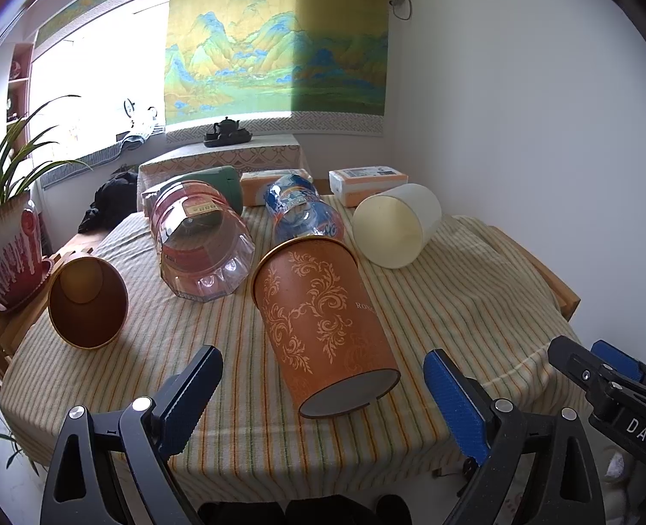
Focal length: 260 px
- If you measured straight from the cream cup located at column 395, row 225 to the blue plastic bottle located at column 305, row 216 with a ruler, what would you get?
(A) 83 millimetres
(B) 542 millimetres
(C) 155 millimetres
(D) 290 millimetres
- (A)
- Estimate how far from the lens the orange patterned paper cup located at column 322, row 323 is.
(A) 251 millimetres
(B) 115 millimetres
- (B)
- Camera distance of the cream cup located at column 395, row 225?
(A) 236 millimetres
(B) 650 millimetres
(C) 142 millimetres
(D) 391 millimetres
- (A)
- Kindly provide the distance between the orange patterned paper cup located at column 322, row 323 and the point at column 453, row 448.
(A) 125 millimetres
(B) 26 millimetres
(C) 272 millimetres
(D) 57 millimetres
- (A)
- the blue plastic bottle located at column 305, row 216 further than 300 millimetres from cam
(A) No
(B) Yes
- (A)
- Would you say the point at column 281, row 460 or the point at column 389, row 193 is farther from the camera?
(A) the point at column 389, row 193
(B) the point at column 281, row 460
- (A)
- For this image, determine the depth of the point at column 366, row 177.
(A) 389 millimetres
(B) 232 millimetres
(C) 653 millimetres
(D) 1097 millimetres
- (A)
